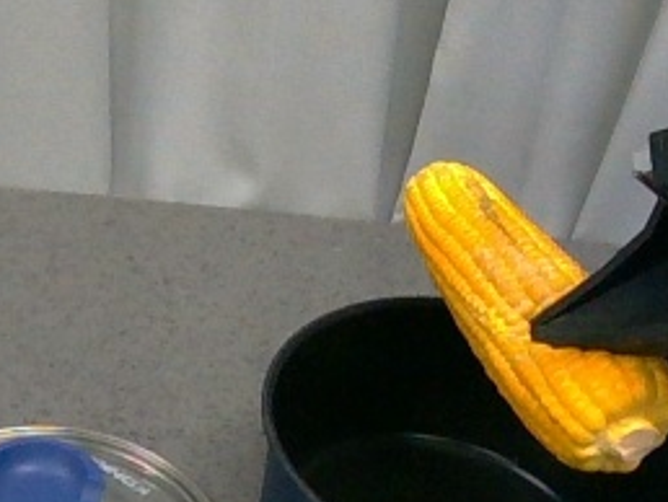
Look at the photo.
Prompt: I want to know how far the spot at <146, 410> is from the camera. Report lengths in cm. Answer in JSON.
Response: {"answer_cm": 52.5}

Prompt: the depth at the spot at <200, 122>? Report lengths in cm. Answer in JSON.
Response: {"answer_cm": 69.6}

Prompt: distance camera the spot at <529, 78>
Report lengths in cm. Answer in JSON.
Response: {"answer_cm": 67.5}

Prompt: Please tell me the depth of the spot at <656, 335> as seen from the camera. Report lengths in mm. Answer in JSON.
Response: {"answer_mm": 330}

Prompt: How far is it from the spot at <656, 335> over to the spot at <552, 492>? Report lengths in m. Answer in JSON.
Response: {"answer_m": 0.188}

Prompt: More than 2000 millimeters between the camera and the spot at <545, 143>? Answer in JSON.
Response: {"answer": false}

